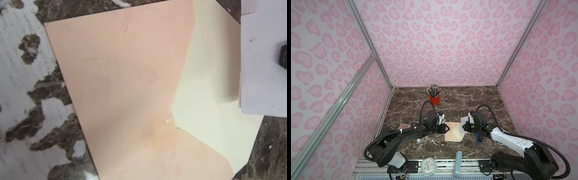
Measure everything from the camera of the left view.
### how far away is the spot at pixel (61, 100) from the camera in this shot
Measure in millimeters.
136 mm.

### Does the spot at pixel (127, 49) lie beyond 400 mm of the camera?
No.

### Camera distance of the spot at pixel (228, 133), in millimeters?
202 mm.

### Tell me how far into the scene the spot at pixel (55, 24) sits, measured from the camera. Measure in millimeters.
133 mm.

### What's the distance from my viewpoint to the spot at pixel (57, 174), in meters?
0.135 m.

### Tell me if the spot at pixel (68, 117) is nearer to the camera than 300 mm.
Yes.

